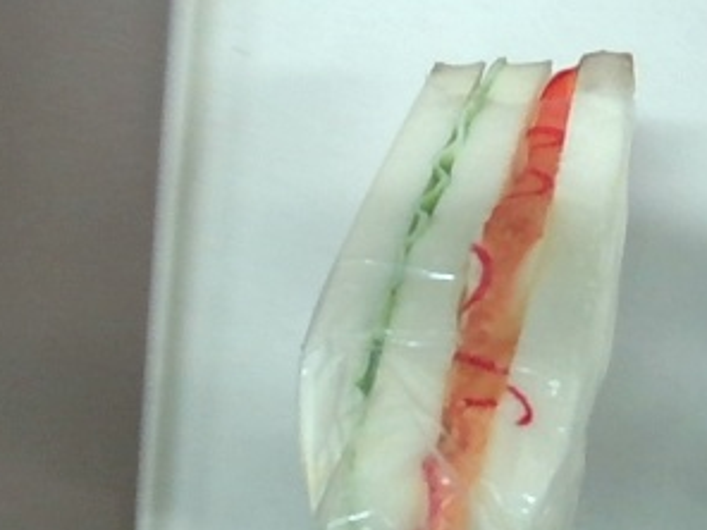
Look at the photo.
[request] So how far away from us is point 514,430 in this picture? Use a full sentence.
[reply] From the viewpoint of this photo, point 514,430 is 143 mm away.
[request] Give the depth of point 321,321 relative to the camera. Use a full sentence.
[reply] In camera coordinates, point 321,321 has a depth of 156 mm.
[request] Tell me how far into the scene point 543,340 sits, measured from the camera. Use a full sentence.
[reply] The distance between the lens and point 543,340 is 150 mm.
[request] Of the two, point 598,199 and point 180,1, which one is farther back? Use a full sentence.
[reply] Between point 180,1 and point 598,199, the one that lies farther from the camera is point 180,1.
